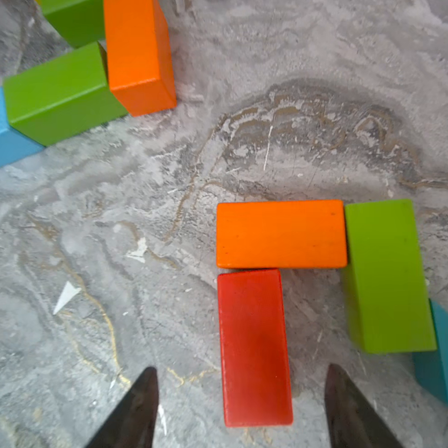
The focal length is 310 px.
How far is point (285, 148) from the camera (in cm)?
18.1
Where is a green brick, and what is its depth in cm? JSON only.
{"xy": [382, 275], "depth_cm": 13.4}
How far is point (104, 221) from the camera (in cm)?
18.5
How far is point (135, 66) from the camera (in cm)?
16.9
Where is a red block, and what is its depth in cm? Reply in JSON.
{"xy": [257, 393], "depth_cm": 13.1}
